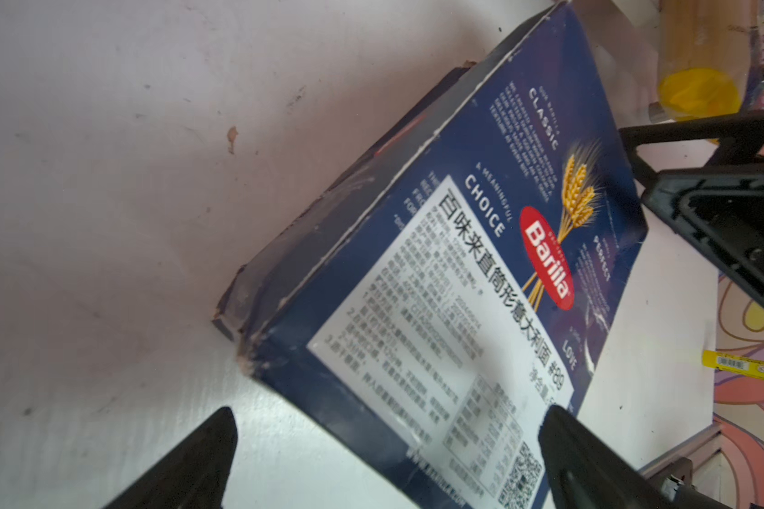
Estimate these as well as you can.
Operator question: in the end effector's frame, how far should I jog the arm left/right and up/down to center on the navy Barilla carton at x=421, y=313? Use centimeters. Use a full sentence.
To line the gripper up with the navy Barilla carton at x=421, y=313 in its own frame, it should move 1 cm right and 3 cm up.
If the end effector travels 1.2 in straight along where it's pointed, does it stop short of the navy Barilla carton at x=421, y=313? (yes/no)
no
